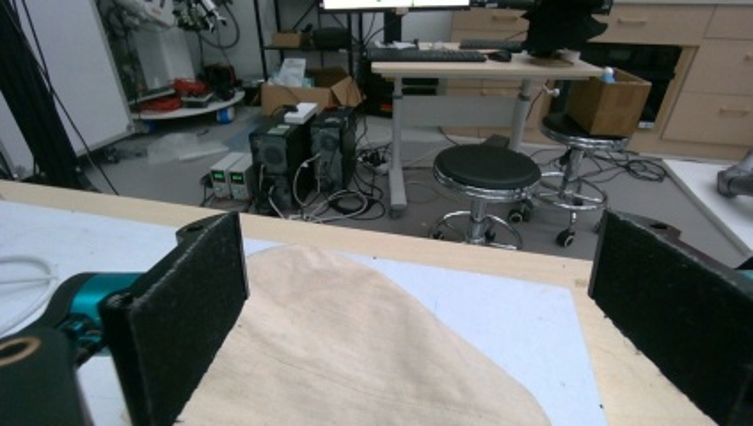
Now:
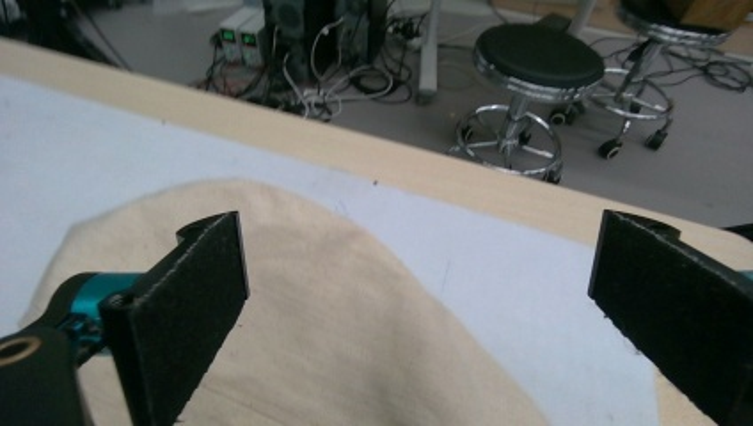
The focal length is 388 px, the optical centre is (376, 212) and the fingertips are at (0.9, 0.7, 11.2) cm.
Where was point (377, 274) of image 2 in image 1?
[389, 296]
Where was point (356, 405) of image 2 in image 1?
[388, 374]
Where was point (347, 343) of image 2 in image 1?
[376, 339]
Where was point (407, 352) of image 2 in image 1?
[416, 336]
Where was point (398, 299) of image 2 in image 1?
[405, 308]
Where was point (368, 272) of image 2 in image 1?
[384, 295]
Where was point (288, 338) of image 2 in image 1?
[338, 338]
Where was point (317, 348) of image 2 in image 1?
[357, 344]
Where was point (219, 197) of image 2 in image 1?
[286, 255]
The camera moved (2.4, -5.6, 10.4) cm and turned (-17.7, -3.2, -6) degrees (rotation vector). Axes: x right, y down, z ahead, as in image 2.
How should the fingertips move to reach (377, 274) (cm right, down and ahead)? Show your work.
In image 1: (389, 296)
Lens distortion: small
With the camera's turn undone = (389, 296) rotated by (17.7, 3.2, 6) degrees = (408, 177)
Parallax in y = 177 - 274 = -97 px
Pixels from centre = 177 - 212 = -35 px
Depth = (focal length × move down - pixels from centre × move ahead) / parallax = (388 × (-5.6) - (-35) × 10.4) / (-97) = (-2172.8 - (-364)) / (-97) = -1808.8 / (-97) = 18.6 cm
Right of the camera = (x - centre x) × depth / focal length = (377 - 376) × 18.6 / 388 = 0.0 cm
Down from the camera = (y - centre y) × depth / focal length = (274 - 212) × 18.6 / 388 = 3.0 cm
Offset = (right, down, depth) - fingertips = (0.0, 3.0, 18.6) - (0.9, 0.7, 11.2) = (-0.9, 2.3, 7.4) cm
Would the fingertips close on that exact spot? no
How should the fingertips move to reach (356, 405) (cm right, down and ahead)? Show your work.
In image 1: (388, 374)
Lens distortion: small
With the camera's turn undone = (388, 374) rotated by (17.7, 3.2, 6) degrees = (398, 247)
Parallax in y = 247 - 405 = -158 px
Pixels from centre = 247 - 212 = 35 px
Depth = (focal length × move down - pixels from centre × move ahead) / parallax = (388 × (-5.6) - 35 × 10.4) / (-158) = (-2172.8 - 364) / (-158) = -2536.8 / (-158) = 16.1 cm
Right of the camera = (x - centre x) × depth / focal length = (356 - 376) × 16.1 / 388 = -0.8 cm
Down from the camera = (y - centre y) × depth / focal length = (405 - 212) × 16.1 / 388 = 8.0 cm
Offset = (right, down, depth) - fingertips = (-0.8, 8.0, 16.1) - (0.9, 0.7, 11.2) = (-1.7, 7.3, 4.9) cm
Would the fingertips close on that exact spot? no
